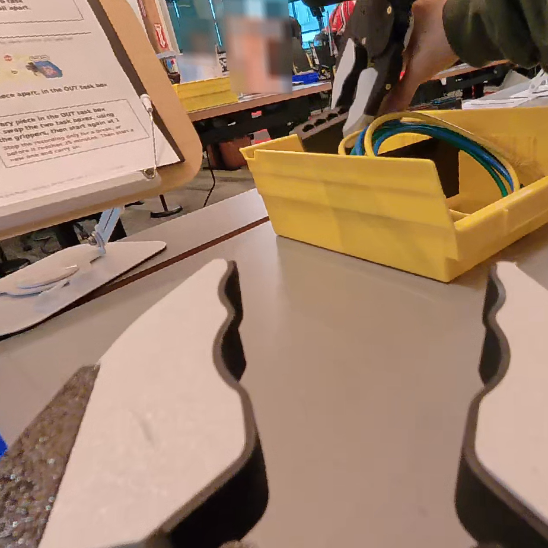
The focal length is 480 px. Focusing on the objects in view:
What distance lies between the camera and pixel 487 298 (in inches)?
4.50

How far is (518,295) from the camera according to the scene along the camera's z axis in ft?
0.324

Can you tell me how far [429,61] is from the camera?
0.432 m

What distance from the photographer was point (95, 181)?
0.483 m

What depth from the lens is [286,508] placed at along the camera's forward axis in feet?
0.692

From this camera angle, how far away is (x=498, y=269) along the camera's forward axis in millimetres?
110
